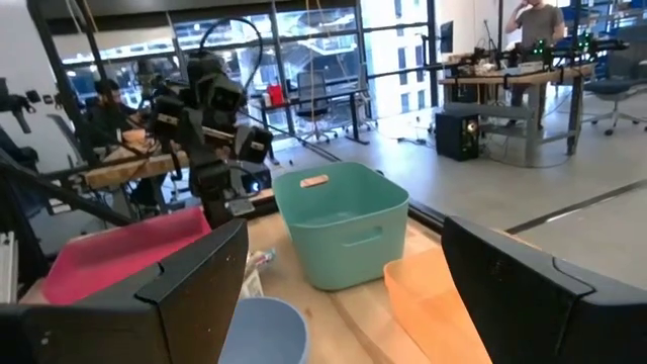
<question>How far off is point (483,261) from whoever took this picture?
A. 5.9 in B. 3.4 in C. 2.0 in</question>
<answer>B</answer>
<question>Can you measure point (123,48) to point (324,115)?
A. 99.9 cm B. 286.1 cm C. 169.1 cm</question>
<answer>B</answer>
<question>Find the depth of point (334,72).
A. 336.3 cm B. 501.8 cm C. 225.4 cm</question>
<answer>B</answer>
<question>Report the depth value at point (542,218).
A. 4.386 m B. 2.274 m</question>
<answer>B</answer>
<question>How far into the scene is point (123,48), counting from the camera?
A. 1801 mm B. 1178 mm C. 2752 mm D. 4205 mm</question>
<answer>D</answer>
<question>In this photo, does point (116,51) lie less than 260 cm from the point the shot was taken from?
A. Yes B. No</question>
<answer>B</answer>
